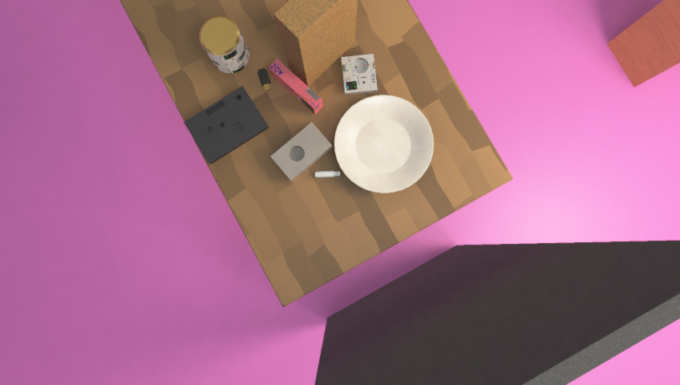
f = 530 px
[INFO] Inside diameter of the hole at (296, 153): 31 millimetres
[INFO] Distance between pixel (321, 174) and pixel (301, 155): 56 millimetres
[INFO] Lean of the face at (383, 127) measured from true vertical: 90 deg
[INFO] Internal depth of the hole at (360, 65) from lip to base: 10 millimetres
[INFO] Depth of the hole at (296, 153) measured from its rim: 14 millimetres
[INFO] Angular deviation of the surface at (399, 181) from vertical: 62 deg
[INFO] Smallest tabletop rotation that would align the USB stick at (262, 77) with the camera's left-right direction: 71 deg
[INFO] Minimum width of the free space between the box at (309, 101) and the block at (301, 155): 20 millimetres
